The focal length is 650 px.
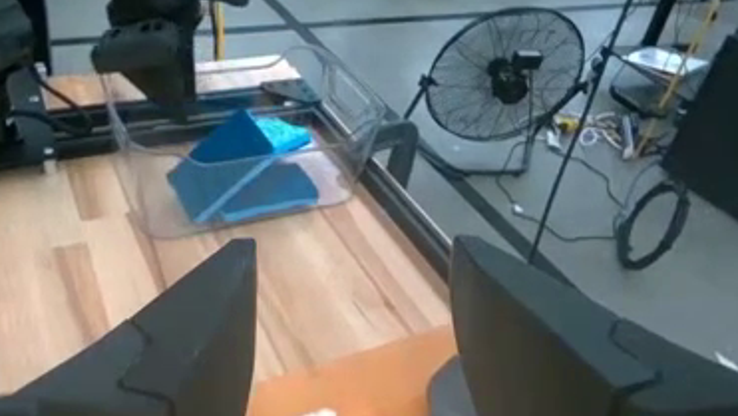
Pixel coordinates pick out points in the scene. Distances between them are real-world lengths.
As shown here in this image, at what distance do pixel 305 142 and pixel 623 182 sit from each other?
203.5 cm

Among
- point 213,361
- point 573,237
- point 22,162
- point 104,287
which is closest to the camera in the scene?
point 213,361

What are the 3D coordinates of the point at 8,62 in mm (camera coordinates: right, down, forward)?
(-329, -132, 547)

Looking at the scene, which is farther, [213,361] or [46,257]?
[46,257]

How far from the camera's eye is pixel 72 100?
2.308ft

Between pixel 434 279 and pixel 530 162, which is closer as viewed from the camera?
pixel 434 279

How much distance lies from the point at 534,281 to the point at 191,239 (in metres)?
0.537

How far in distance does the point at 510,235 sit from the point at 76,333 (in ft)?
5.657

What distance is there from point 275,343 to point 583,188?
2044 millimetres

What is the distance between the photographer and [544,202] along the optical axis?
2.263m

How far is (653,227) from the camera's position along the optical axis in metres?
2.157

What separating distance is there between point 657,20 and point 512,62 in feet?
4.760

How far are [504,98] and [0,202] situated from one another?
1.843 meters

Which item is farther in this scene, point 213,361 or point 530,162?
point 530,162

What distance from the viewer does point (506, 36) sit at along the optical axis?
2.088 metres

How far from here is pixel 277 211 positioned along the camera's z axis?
0.641m

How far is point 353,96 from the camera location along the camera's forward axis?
0.689 m

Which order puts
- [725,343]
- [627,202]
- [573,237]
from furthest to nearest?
[627,202] → [573,237] → [725,343]

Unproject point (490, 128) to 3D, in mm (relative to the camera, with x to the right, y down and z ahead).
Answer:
(409, -276, 2253)

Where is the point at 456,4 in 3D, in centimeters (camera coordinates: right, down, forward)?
(49.0, -115.4, 364.9)

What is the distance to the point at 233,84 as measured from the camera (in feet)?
2.715

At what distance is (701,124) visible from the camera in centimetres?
233.8

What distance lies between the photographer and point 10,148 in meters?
0.606
